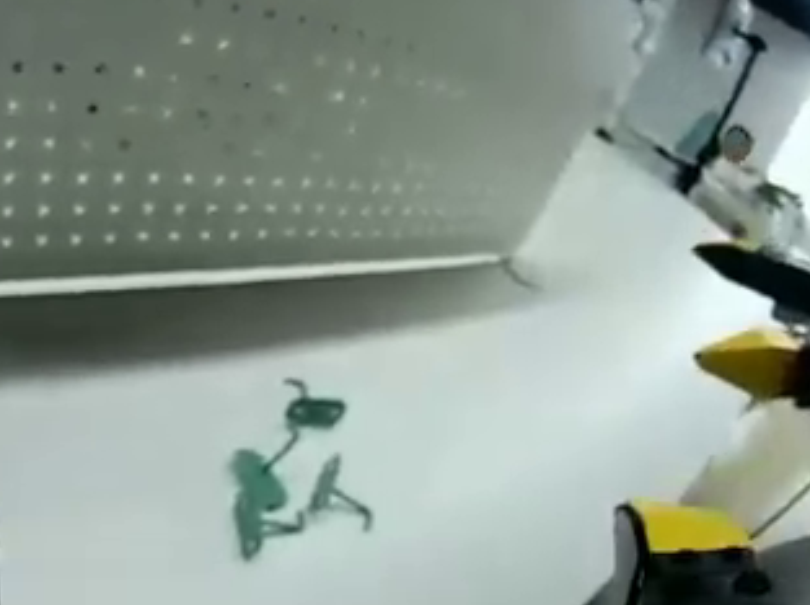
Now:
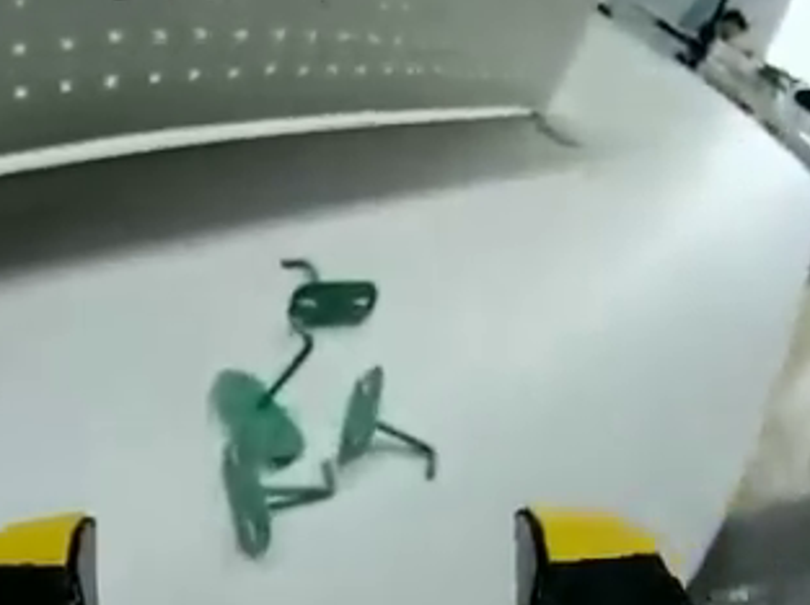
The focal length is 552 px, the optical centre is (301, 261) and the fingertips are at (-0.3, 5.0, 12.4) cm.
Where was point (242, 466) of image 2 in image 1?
[247, 508]
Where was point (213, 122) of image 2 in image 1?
[248, 267]
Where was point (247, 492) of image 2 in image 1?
[249, 522]
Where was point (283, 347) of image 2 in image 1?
[279, 437]
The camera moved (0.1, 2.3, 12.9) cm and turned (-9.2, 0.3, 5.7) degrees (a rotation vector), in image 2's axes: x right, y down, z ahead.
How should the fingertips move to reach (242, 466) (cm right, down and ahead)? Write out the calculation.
Match in image 1: (247, 508)
Lens distortion: too large to triangulate
Estimated depth ≈ 19.5 cm
Right of the camera ≈ -2.2 cm
Down from the camera ≈ 7.7 cm
From the fingertips = (right, down, depth) − fingertips = (-2.2, 7.7, 19.5) − (-0.3, 5.0, 12.4) = (-1.9, 2.7, 7.1) cm
If I closed now, would that point be between the fingertips? no
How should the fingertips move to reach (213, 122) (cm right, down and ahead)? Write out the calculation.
Match in image 1: (248, 267)
Lens distortion: too large to triangulate
Estimated depth ≈ 34.3 cm
Right of the camera ≈ -5.6 cm
Down from the camera ≈ -8.9 cm
From the fingertips = (right, down, depth) − fingertips = (-5.6, -8.9, 34.3) − (-0.3, 5.0, 12.4) = (-5.3, -13.9, 21.9) cm
If I closed now, would that point be between the fingertips? no
